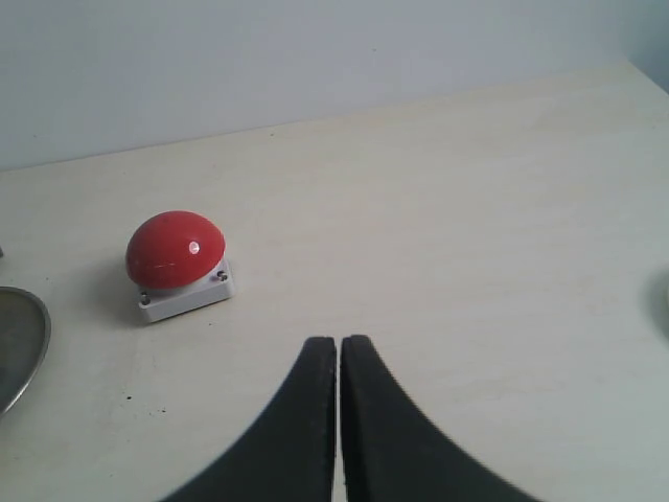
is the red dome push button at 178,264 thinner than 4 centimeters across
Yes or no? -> no
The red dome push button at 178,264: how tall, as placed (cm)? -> As it sits, the red dome push button at 178,264 is 7.5 centimeters tall.
